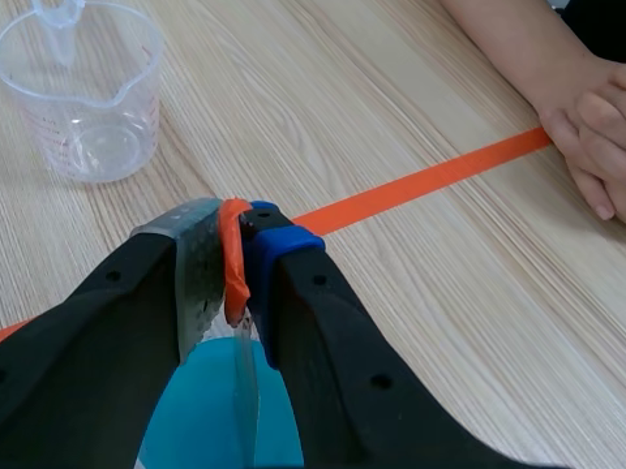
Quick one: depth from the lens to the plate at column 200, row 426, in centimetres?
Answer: approx. 24.3 cm
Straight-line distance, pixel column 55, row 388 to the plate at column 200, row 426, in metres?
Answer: approx. 0.193 m
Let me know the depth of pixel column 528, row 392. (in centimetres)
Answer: approx. 30.7 cm
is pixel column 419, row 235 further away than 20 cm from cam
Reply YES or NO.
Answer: YES
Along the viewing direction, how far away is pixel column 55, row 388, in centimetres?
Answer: approx. 6.5 cm
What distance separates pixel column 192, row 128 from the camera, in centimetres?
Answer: approx. 37.4 cm
